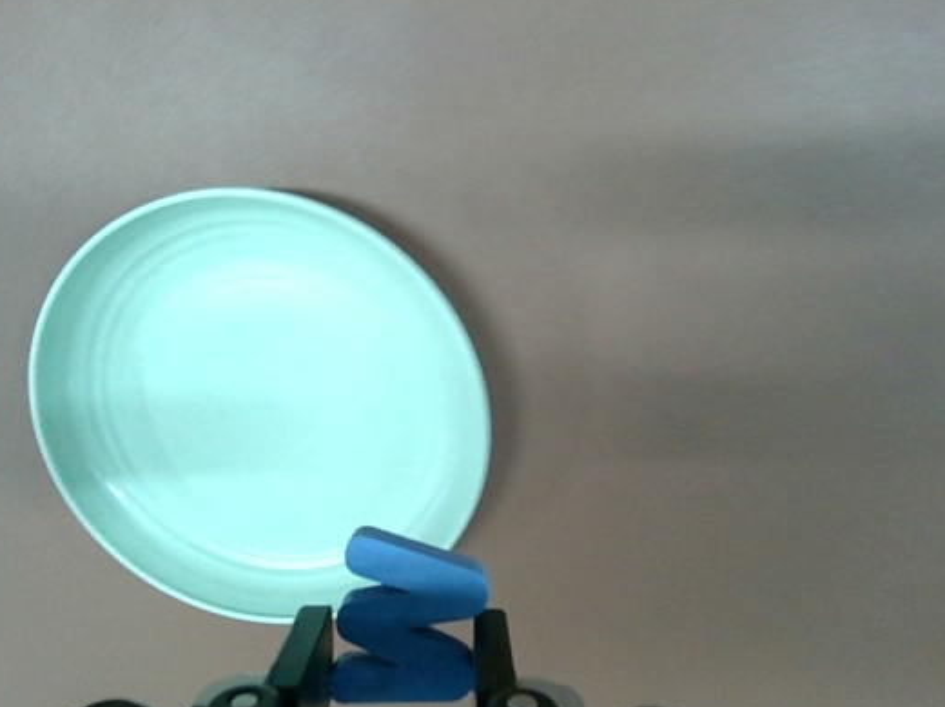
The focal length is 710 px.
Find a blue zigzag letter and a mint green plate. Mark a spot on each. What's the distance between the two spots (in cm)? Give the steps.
Blue zigzag letter: at (412, 662), depth ≈ 15.0 cm
Mint green plate: at (254, 385), depth ≈ 31.7 cm
Gap in the image plane ≈ 10.1 cm
Depth gap = 31.7 - 15.0 = 16.7 cm
Distance = √(gap in the image plane² + depth gap²) = √(10.1² + 16.7²) = 19.5 cm
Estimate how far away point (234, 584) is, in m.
0.34
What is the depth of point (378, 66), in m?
0.27
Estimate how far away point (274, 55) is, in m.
0.27
